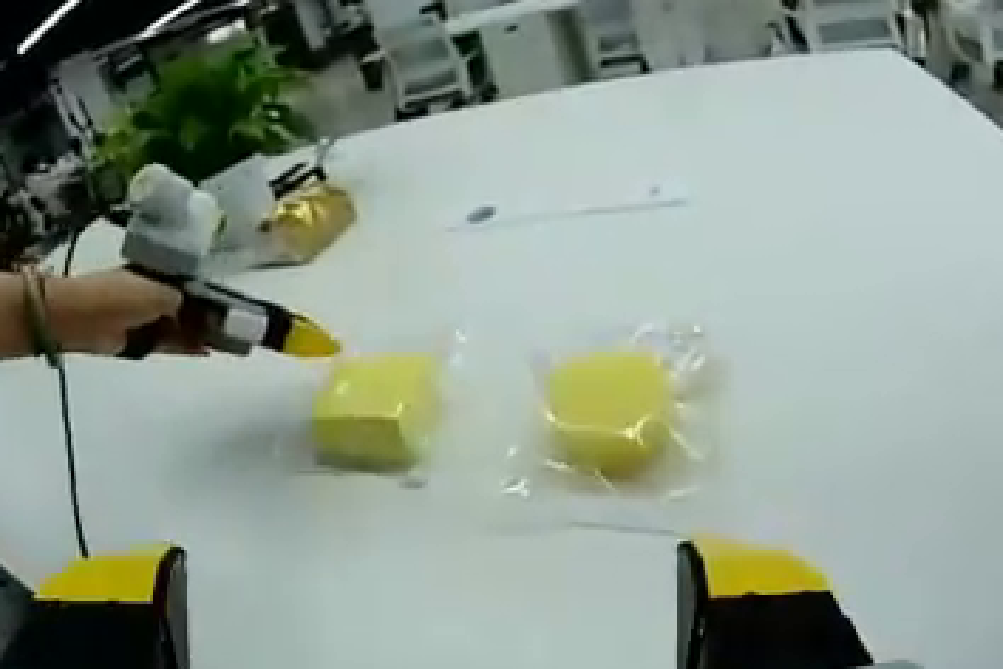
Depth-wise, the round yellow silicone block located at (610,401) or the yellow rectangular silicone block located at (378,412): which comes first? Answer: round yellow silicone block
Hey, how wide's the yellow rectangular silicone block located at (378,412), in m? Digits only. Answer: 0.089
